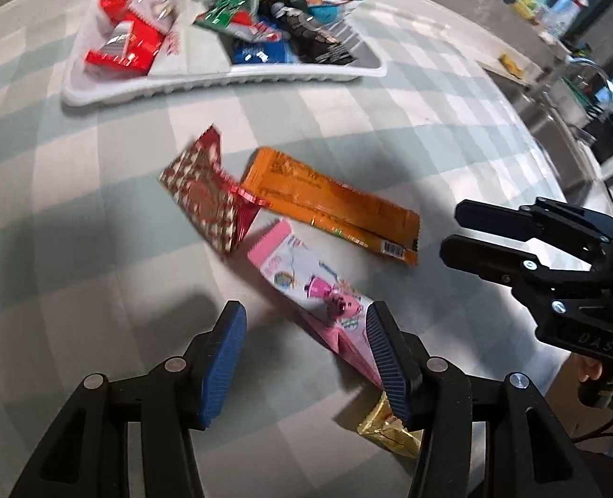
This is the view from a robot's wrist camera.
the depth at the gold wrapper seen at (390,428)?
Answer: 13.8 centimeters.
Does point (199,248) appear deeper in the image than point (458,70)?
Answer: No.
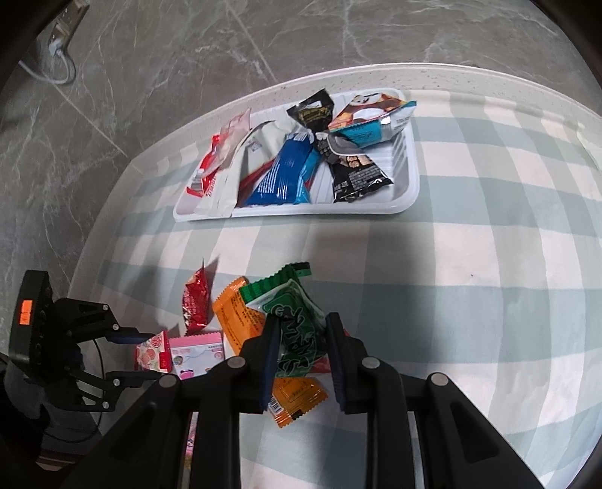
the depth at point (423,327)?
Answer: 13.2 centimeters.
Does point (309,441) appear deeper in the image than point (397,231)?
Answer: No.
